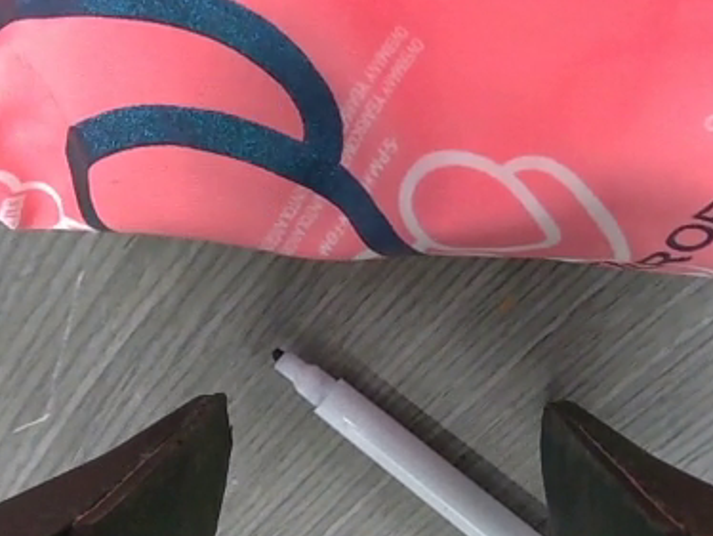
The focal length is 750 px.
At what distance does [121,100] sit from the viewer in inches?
4.40

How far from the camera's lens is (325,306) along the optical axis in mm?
154

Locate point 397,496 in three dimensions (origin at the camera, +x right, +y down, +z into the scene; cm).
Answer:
(0.9, 5.1, 16.2)

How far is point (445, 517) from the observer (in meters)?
0.153

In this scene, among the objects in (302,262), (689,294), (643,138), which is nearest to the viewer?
(643,138)

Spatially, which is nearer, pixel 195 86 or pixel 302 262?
pixel 195 86

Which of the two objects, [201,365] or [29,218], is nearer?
[29,218]

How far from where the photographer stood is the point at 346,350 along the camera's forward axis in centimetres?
15.6

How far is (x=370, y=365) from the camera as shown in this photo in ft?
0.508

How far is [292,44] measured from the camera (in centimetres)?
10.7

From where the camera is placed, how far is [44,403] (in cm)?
18.3

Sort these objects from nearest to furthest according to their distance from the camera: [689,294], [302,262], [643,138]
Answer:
[643,138] < [689,294] < [302,262]

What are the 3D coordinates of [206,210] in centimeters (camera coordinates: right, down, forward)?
(-2.3, -0.9, 11.8)

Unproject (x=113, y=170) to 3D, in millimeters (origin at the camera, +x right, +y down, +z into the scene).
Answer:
(-37, -15, 118)

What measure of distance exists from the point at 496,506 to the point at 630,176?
8.1cm

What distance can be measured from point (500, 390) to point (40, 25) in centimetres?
10.1

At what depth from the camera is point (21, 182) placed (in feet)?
0.429

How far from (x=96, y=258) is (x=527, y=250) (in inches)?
3.92

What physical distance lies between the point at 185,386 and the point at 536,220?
97mm

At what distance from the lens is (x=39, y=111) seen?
11.7cm

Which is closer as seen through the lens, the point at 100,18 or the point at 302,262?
the point at 100,18

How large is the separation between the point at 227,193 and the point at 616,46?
2.33 inches

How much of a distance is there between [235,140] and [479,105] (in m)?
0.036
